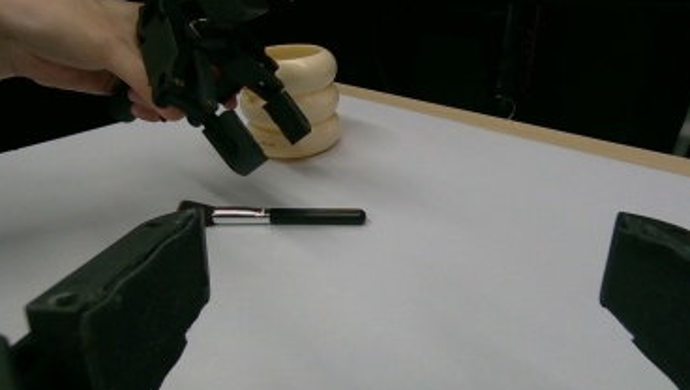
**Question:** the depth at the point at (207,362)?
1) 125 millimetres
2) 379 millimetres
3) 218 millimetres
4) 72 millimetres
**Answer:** 3) 218 millimetres

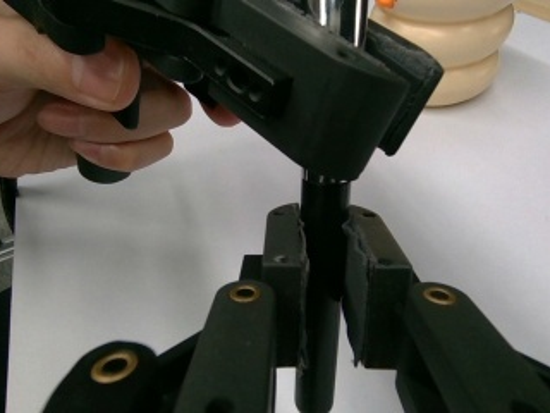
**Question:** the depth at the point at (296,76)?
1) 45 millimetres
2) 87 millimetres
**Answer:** 2) 87 millimetres

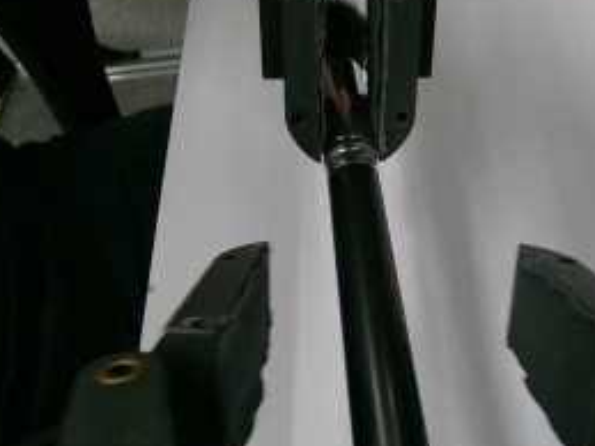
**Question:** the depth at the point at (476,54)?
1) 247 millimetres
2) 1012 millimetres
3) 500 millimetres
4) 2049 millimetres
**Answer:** 1) 247 millimetres

